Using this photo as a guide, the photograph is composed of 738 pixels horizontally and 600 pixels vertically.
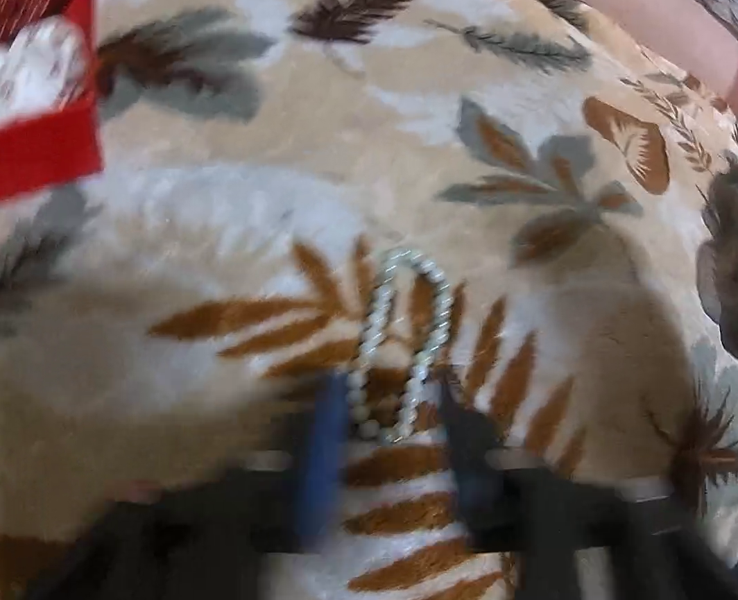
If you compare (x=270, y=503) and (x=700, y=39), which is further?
(x=700, y=39)

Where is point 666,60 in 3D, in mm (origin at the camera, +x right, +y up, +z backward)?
(499, 394, -501)

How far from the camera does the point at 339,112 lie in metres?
0.207

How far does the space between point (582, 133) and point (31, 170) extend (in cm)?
34.5

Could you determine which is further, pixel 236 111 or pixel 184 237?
pixel 236 111

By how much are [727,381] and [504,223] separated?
0.623 ft

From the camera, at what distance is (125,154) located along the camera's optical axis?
0.148 meters

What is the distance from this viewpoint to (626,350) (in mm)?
173

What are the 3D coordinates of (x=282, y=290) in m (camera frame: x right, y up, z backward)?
(-0.029, 0.003, -0.139)

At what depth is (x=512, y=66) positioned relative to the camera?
1.009 feet

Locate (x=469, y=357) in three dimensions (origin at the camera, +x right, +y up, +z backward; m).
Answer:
(0.038, -0.022, -0.159)

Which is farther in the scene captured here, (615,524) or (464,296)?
(464,296)

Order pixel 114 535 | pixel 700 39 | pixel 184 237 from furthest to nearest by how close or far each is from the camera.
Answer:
pixel 700 39 > pixel 184 237 > pixel 114 535

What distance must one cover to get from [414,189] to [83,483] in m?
0.181

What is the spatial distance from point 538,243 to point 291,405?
14.4cm

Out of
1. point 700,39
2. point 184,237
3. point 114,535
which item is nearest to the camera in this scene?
point 114,535

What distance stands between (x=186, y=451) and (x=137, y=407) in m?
0.020

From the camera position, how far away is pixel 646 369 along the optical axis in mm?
172

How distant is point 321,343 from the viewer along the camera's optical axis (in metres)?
0.139

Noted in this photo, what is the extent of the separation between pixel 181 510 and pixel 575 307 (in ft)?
0.577

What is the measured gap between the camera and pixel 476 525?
0.075m

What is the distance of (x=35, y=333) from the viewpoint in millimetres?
106

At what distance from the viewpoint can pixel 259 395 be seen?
12.7cm
